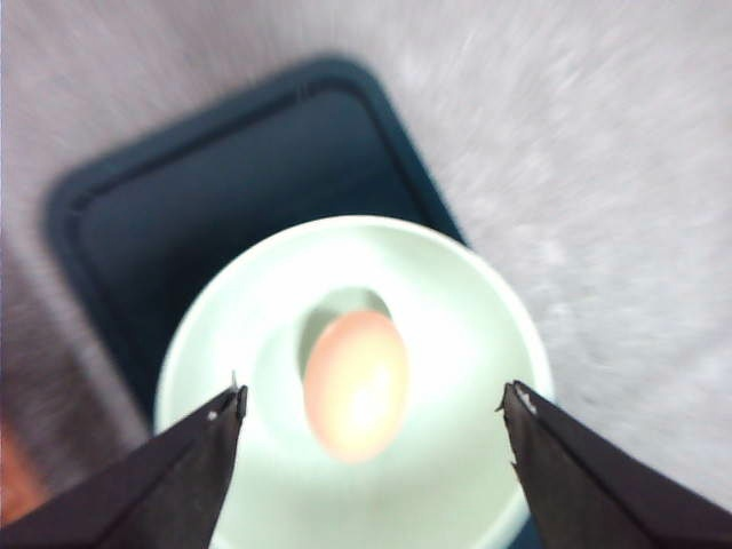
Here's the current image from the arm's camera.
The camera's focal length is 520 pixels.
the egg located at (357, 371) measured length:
0.064 metres
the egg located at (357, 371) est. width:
0.045 metres
